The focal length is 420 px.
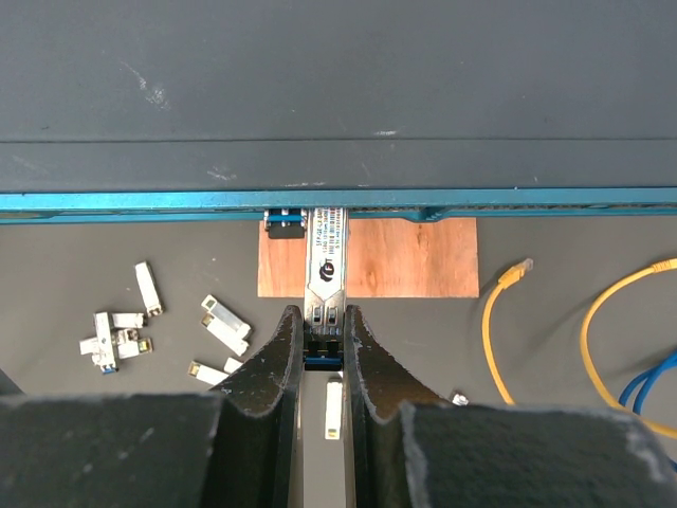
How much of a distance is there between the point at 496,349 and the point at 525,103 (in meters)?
0.34

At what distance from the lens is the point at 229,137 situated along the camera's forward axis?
0.13 meters

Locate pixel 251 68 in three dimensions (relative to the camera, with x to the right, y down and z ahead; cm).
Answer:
(-2.7, -5.9, 12.9)

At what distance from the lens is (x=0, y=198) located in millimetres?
123

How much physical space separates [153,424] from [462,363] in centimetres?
41.9

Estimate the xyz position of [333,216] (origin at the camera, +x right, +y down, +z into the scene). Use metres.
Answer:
(-0.002, -0.013, 0.135)

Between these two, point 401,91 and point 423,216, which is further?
point 423,216

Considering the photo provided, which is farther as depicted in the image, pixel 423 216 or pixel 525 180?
pixel 423 216

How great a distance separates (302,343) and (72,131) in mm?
95

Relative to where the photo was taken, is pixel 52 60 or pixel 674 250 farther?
pixel 674 250

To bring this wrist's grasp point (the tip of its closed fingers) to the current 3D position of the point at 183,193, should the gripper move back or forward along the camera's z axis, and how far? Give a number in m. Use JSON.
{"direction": "back", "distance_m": 0.024}

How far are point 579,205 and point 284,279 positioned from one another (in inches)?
12.11

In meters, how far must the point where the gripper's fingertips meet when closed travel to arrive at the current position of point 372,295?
0.27

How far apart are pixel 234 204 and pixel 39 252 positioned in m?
0.41

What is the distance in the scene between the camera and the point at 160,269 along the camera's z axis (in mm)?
425

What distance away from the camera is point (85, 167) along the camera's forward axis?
0.12m

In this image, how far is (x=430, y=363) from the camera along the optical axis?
0.42 meters

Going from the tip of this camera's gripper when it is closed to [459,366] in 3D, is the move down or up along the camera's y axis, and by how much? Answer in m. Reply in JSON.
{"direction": "down", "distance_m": 0.090}

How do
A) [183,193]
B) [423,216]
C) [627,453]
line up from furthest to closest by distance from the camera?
[423,216], [183,193], [627,453]

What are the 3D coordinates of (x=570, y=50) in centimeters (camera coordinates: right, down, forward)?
(7.6, -6.8, 13.4)

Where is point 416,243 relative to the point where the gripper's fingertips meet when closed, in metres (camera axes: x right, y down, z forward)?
(0.082, -0.034, 0.272)

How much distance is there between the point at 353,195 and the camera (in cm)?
12.8

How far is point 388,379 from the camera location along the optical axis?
3.40 inches

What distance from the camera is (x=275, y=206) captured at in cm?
12.8

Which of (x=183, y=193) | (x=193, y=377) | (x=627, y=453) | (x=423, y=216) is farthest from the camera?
(x=193, y=377)

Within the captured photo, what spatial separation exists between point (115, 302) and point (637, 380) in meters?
0.53

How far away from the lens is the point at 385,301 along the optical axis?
0.42 meters
